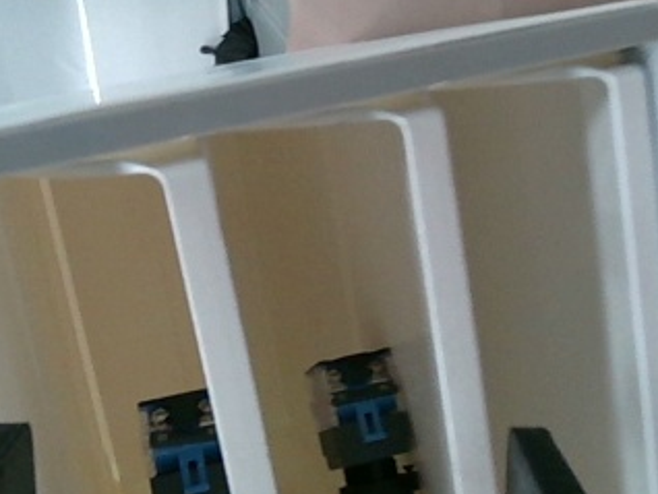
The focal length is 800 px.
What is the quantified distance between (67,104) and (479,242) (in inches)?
5.41

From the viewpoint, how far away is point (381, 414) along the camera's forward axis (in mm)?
310

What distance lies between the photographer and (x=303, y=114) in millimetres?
203

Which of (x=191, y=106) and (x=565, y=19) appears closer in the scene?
(x=191, y=106)

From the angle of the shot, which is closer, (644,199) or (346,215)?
(644,199)

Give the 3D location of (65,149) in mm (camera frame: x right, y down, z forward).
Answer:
(-63, -23, 189)

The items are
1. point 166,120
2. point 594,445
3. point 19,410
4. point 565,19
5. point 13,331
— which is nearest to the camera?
point 166,120

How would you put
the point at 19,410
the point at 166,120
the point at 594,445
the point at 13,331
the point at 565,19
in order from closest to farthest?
the point at 166,120
the point at 565,19
the point at 19,410
the point at 13,331
the point at 594,445

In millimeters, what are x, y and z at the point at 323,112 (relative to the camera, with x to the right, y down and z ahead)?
(-1, -36, 210)

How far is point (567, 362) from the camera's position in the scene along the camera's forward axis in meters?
0.303

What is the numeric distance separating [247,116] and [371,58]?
36 mm

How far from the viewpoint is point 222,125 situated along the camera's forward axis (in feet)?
0.647

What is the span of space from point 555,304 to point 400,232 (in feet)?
0.266

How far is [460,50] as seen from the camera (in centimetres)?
21.1

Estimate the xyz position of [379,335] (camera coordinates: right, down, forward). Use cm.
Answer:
(1.9, 3.3, 31.0)

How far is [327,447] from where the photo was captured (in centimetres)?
31.5

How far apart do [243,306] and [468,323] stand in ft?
0.218

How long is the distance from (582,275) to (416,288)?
7.4 centimetres

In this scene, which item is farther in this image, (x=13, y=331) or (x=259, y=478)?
(x=13, y=331)

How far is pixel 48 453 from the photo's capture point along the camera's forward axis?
11.62 inches

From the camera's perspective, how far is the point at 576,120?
260 mm

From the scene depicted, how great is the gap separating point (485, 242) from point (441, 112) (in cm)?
5.8

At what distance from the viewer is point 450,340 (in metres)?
0.239
